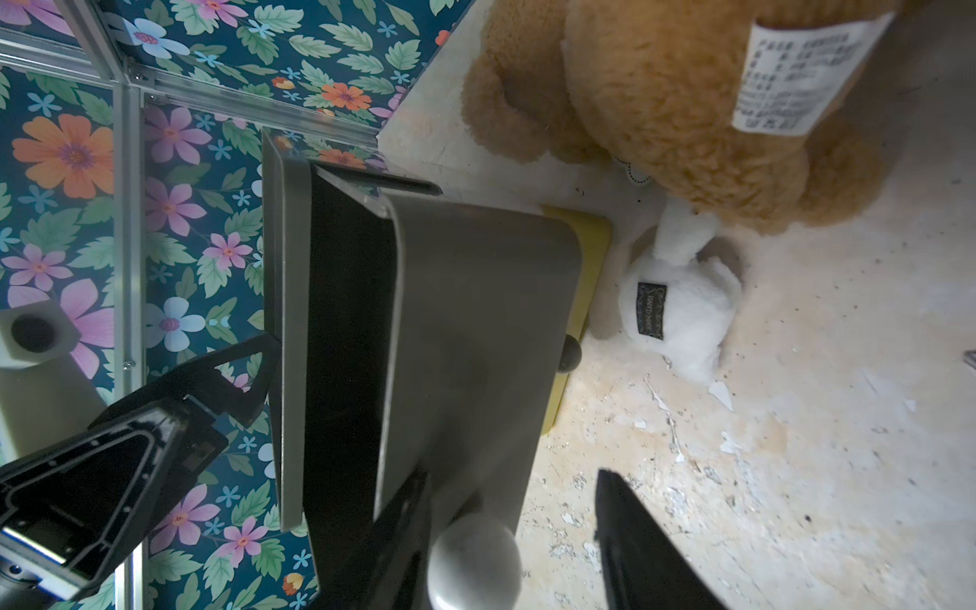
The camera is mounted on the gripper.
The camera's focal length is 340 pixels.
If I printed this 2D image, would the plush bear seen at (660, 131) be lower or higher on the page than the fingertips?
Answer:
Higher
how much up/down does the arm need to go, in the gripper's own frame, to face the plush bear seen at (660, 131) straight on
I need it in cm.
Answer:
8.3 cm up
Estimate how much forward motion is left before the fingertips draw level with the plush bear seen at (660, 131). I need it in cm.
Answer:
Approx. 6.2 cm
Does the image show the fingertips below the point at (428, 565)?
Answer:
No
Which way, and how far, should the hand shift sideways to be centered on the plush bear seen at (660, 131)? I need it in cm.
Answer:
5.1 cm to the right
